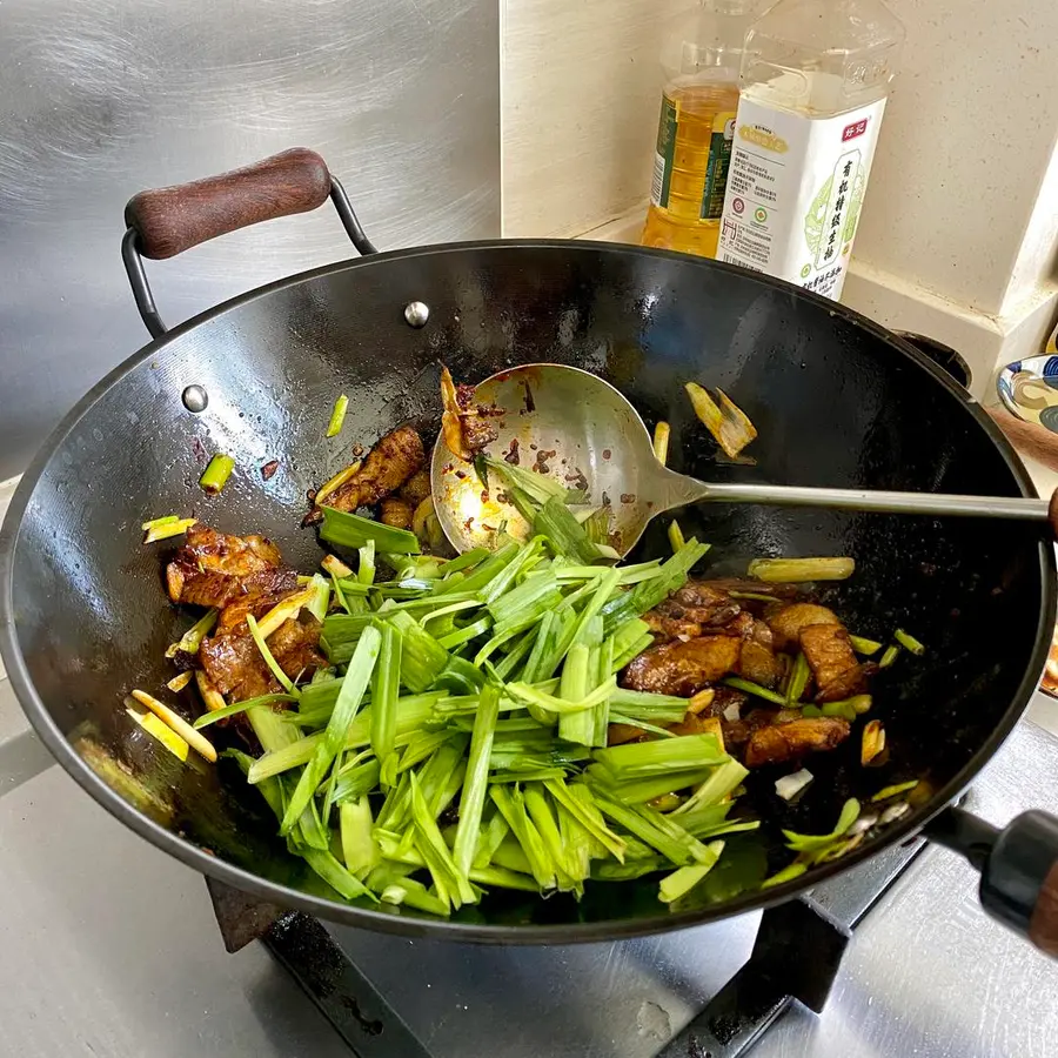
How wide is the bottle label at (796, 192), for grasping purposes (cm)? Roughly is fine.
8
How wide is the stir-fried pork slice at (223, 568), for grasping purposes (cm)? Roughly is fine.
3
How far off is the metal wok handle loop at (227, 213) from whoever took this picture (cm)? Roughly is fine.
59
